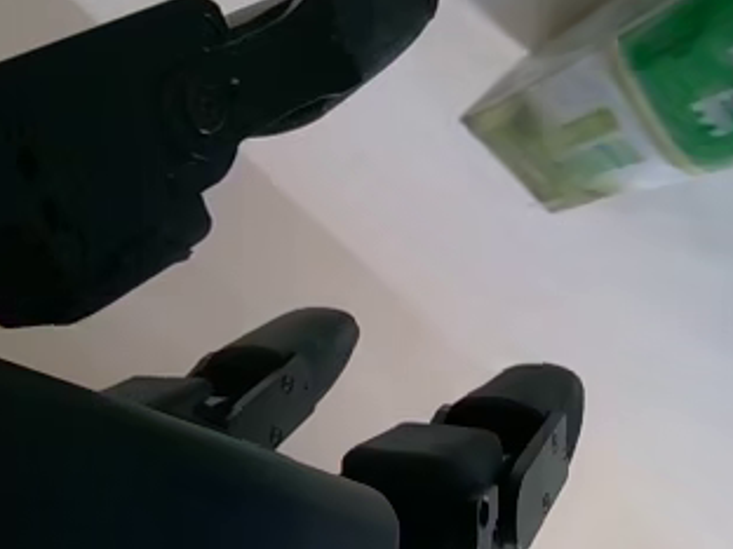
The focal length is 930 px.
what depth is the spot at pixel 637,240 at
(Unit: centimetres) Number only.
=> 30.0
Depth estimate for the spot at pixel 621,357, please. (Unit: centimetres) Number only.
=> 43.1
Find the distance between the spot at pixel 635,390 and the camera. (Unit: centimetres) Number only.
=> 46.1
Estimate the camera's range to the spot at pixel 529,292. (Unit: centimetres) Number only.
=> 43.9
How far does the camera sit from the spot at pixel 426,167 in centimetres? Number only.
=> 38.3
What is the depth value of the spot at pixel 656,296 in centimetres? Number only.
=> 33.2
